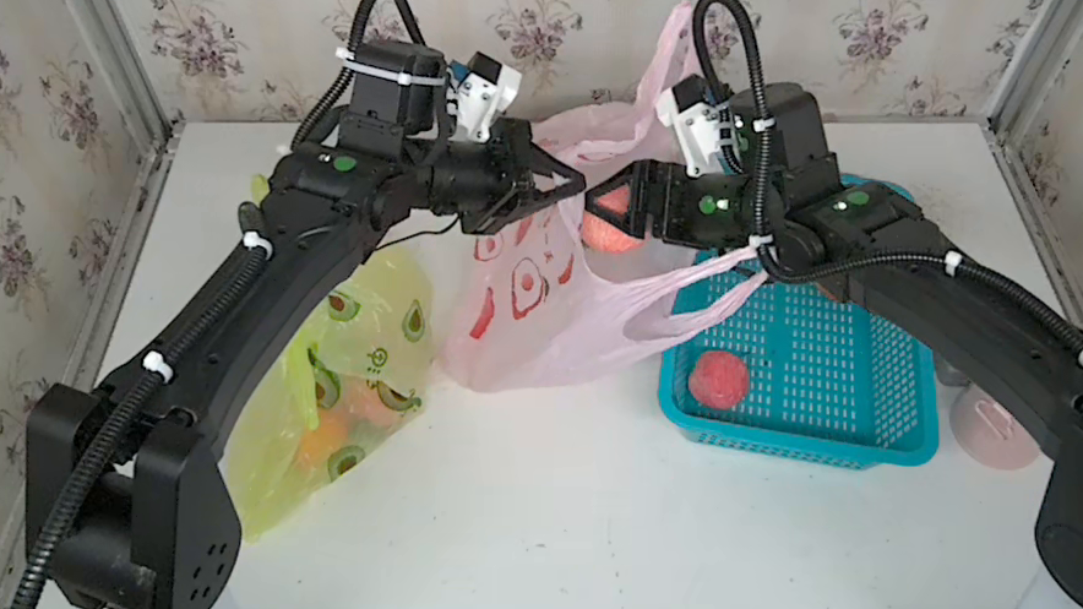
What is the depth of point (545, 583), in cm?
83.9
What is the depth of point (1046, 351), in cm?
50.5
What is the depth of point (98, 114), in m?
1.115
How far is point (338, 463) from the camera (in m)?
0.863
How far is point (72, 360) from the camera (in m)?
1.037
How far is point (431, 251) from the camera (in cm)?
108.0
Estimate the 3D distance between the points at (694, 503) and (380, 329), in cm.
35.5
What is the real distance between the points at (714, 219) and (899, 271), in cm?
18.2
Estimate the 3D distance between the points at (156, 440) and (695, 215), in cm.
44.5
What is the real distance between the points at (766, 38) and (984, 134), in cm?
34.6
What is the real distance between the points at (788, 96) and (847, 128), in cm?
61.3
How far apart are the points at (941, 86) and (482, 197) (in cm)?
80.5
